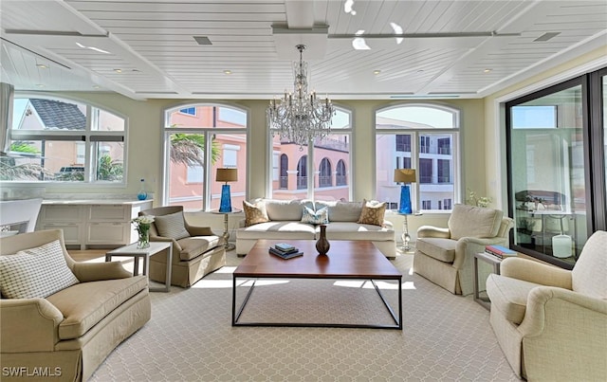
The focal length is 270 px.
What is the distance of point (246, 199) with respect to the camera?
18.6 feet

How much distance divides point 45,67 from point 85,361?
4.79 meters

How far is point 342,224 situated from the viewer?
15.7 feet

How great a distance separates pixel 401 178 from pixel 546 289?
3.28m

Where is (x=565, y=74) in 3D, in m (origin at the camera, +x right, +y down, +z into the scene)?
(3.60, -1.60, 3.67)

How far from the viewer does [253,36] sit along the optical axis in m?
2.93

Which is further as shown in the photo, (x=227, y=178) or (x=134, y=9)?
(x=227, y=178)

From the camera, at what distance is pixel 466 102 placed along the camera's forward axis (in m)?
5.56

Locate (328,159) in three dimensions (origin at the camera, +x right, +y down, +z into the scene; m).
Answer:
(0.54, -0.67, 5.75)

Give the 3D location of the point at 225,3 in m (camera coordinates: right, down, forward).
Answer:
(-0.70, -1.67, 2.38)

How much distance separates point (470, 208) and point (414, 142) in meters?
2.37

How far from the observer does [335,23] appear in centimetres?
268

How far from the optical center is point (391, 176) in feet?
18.6

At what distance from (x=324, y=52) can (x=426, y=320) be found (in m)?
3.00

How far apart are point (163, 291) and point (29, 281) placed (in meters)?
1.41

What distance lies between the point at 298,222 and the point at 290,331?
109 inches

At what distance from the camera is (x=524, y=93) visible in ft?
14.5

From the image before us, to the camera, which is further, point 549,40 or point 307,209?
point 307,209

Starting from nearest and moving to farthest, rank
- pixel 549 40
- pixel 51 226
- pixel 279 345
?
pixel 279 345 < pixel 549 40 < pixel 51 226

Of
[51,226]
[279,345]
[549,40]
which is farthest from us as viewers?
[51,226]

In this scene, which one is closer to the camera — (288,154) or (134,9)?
(134,9)

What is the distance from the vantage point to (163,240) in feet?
10.5

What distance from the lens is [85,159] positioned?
18.2 ft
